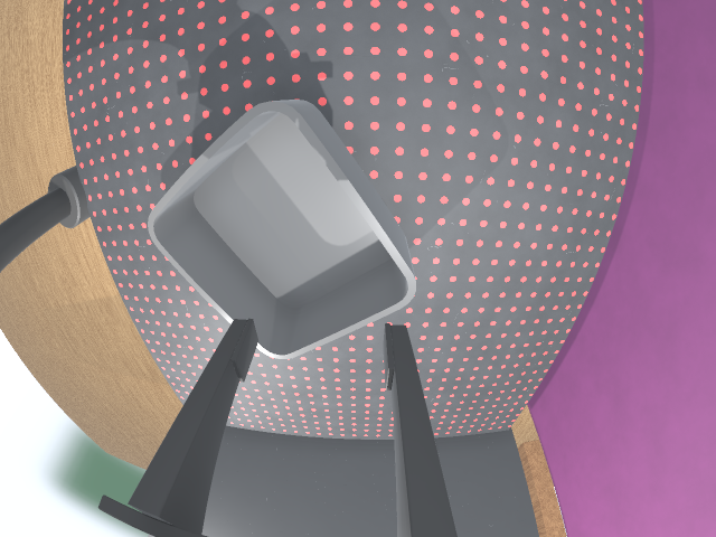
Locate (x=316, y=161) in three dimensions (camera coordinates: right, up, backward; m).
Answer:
(-0.043, 0.109, -0.295)

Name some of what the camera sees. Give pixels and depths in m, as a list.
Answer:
- bin [285,232]: 0.339 m

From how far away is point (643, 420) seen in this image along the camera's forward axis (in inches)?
10.73

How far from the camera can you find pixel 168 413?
6.600 feet

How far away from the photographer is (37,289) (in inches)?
54.53

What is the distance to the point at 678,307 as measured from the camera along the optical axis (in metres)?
0.245

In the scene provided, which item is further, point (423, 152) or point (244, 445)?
point (244, 445)

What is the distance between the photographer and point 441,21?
216mm

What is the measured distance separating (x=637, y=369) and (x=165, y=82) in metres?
0.745

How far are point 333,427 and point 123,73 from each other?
0.696 metres

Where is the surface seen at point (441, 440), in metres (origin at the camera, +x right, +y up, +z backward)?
(0.187, -0.385, -0.592)

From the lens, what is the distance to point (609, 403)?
0.363 meters

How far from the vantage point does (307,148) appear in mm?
288

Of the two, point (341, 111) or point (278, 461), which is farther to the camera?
point (278, 461)

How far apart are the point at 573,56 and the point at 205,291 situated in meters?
0.469

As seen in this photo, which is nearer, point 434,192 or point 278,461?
point 434,192

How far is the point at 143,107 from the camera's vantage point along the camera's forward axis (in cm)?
25.8

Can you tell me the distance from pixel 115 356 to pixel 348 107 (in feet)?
7.780
